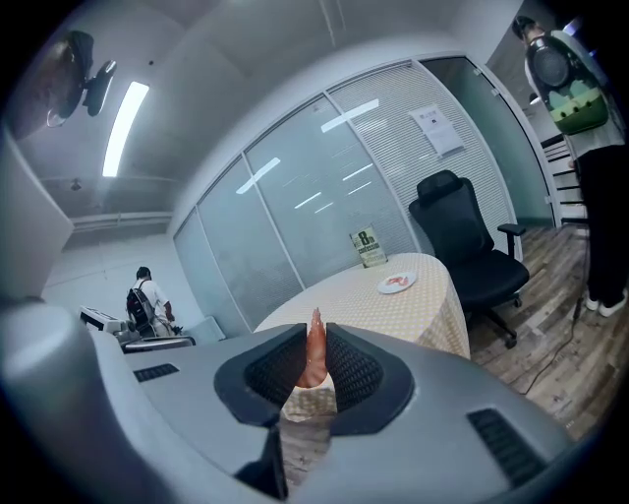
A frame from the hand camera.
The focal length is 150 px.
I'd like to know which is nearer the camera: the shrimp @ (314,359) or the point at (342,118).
shrimp @ (314,359)

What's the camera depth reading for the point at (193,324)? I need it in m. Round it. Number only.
1.9

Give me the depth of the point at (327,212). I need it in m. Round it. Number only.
1.2

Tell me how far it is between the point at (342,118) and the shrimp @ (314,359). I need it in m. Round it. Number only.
1.6

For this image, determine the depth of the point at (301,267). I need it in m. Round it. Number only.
1.4

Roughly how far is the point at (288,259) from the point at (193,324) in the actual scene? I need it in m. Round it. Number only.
2.2

